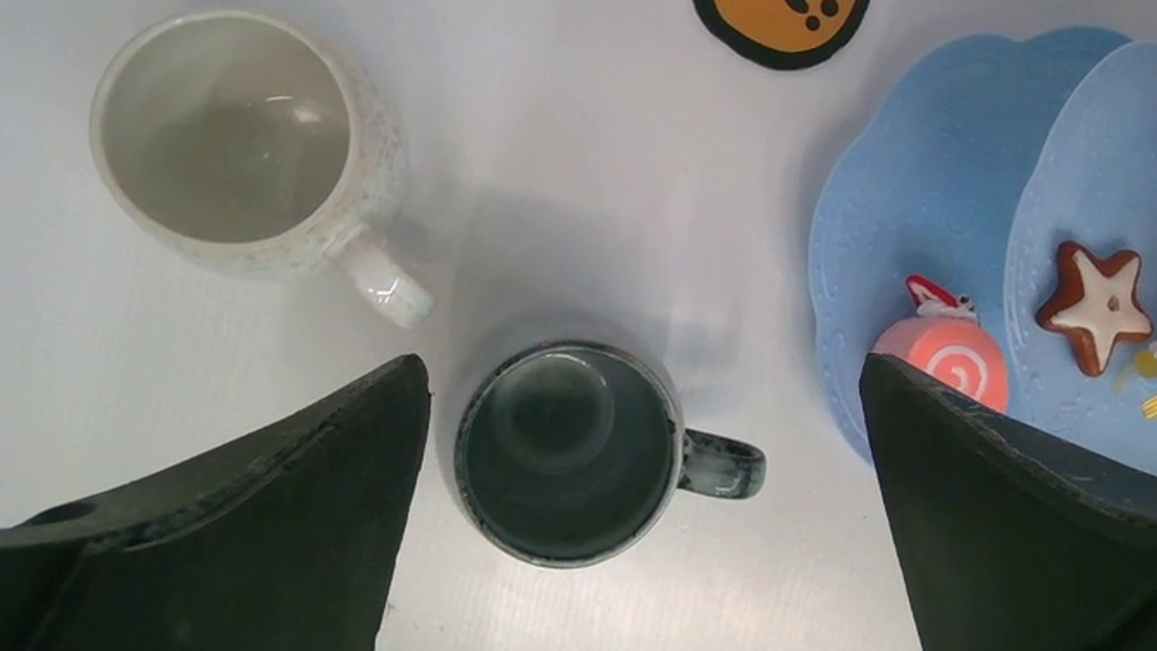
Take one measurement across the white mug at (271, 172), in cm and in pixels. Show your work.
Actual span ≈ 7.8 cm
Opposite edges: (241, 271), (312, 39)
Span in the image = √((312 - 241)² + (271 - 39)²) = 243 px
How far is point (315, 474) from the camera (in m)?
0.098
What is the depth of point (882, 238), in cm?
36.6
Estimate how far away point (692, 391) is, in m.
0.354
